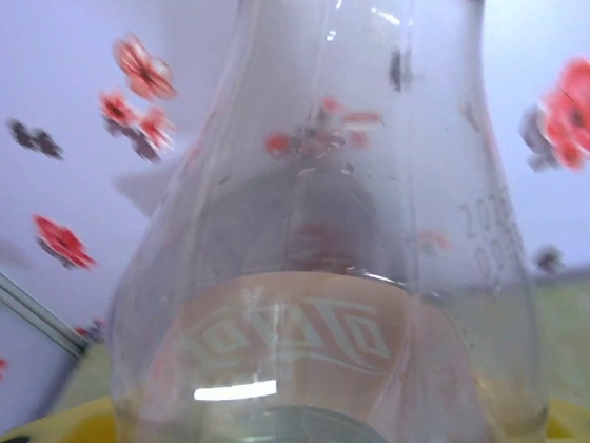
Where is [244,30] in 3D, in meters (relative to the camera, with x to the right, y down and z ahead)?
(-0.049, -0.186, 0.400)

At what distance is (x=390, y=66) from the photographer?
387 millimetres

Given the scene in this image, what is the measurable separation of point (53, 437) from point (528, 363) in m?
0.509

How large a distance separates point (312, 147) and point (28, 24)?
32.8cm

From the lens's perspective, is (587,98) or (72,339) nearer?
(587,98)

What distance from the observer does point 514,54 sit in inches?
14.67

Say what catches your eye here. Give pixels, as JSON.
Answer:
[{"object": "clear bottle", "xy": [320, 236]}]

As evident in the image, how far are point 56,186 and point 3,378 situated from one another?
0.418 metres

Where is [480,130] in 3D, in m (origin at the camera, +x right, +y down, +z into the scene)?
(0.194, -0.095, 0.423)

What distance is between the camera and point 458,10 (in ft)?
1.185

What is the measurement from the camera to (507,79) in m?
0.388

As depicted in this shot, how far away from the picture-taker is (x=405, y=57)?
0.384 meters

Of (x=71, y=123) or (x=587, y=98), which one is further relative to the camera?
(x=71, y=123)

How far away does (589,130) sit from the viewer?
0.404 metres

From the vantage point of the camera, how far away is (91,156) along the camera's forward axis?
54.0 centimetres

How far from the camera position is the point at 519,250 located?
0.515 meters

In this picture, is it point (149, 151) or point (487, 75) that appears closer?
point (487, 75)

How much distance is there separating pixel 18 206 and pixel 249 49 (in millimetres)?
461
